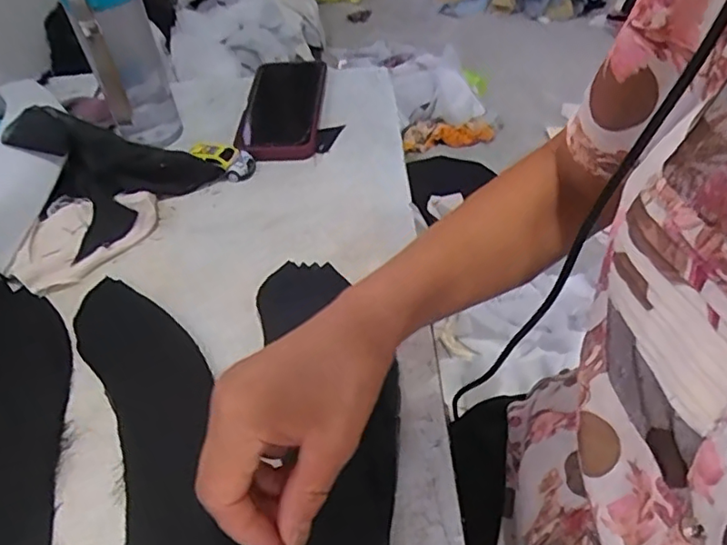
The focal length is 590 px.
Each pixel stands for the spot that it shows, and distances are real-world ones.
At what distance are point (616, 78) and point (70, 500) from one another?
0.384 m

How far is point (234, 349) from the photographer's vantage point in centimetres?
42.0

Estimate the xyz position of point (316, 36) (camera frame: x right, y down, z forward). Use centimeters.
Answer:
(-12.3, -62.0, 154.7)

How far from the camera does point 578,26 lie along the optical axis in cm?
155.7

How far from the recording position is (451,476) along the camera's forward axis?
35.1 cm

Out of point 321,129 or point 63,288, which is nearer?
point 63,288

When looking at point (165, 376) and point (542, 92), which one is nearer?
point (165, 376)

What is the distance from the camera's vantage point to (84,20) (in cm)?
48.6

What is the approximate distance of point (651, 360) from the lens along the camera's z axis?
236 millimetres

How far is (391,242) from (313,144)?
5.63 inches

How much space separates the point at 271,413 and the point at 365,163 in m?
0.354

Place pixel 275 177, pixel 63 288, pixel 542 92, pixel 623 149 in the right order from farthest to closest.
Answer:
pixel 542 92, pixel 275 177, pixel 63 288, pixel 623 149

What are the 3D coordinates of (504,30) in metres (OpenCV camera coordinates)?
(0.367, -0.629, 1.528)

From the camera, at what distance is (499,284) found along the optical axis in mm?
356

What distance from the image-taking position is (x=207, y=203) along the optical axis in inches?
20.83

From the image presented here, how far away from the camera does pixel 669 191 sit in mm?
226

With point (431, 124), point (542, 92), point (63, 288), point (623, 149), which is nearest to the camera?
point (623, 149)

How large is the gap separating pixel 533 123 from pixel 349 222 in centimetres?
94.9

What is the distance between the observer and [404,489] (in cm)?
34.5

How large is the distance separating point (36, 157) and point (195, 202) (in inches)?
5.51

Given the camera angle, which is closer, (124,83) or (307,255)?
(307,255)

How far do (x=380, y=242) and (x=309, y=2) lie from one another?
4.408 feet

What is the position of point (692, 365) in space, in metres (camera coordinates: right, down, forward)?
(0.121, 0.034, 0.217)
